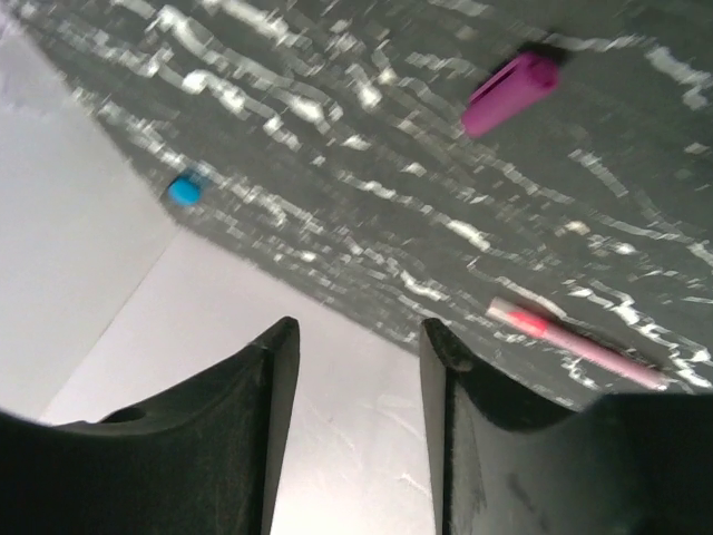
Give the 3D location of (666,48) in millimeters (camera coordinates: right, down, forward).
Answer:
(83, -59, 124)

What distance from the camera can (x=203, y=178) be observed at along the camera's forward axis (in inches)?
17.56

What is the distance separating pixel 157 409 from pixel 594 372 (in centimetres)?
34.5

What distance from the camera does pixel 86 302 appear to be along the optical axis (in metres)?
0.631

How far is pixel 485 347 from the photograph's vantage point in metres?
0.436

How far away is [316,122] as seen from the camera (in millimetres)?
254

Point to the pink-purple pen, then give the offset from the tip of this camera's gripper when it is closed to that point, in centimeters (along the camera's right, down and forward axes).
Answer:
(578,343), offset (14.3, 3.0, 15.4)

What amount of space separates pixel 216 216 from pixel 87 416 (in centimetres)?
34.2

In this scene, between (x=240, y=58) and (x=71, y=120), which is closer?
(x=240, y=58)

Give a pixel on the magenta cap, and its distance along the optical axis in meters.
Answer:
(511, 91), 0.154 meters

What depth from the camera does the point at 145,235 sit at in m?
0.660

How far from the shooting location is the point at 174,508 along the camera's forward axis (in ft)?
0.211

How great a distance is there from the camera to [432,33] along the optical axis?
164 mm

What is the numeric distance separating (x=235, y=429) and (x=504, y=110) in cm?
13.2

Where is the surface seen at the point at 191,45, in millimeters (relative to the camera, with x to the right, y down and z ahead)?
(-85, -115, 255)

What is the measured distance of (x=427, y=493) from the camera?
0.617 m

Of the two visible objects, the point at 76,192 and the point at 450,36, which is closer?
the point at 450,36

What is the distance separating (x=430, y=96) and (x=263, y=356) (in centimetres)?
12.9

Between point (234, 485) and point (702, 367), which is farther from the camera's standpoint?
point (702, 367)
